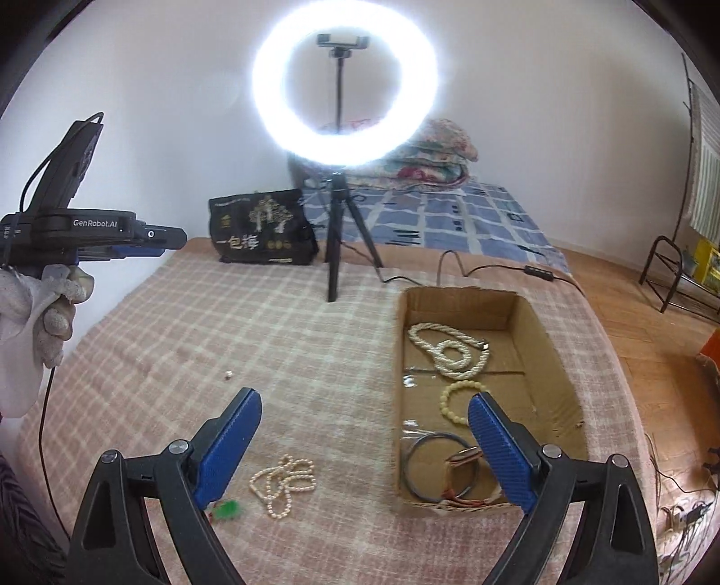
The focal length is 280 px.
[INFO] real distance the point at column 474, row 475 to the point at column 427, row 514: 6.5 cm
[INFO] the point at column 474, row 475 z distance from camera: 20.4 cm
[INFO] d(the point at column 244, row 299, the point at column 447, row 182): 93.9 cm
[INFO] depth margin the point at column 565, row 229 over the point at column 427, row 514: 116.7 cm
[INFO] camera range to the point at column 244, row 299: 44.1 cm
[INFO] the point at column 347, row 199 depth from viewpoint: 41.3 cm
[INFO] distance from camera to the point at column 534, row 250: 62.1 cm
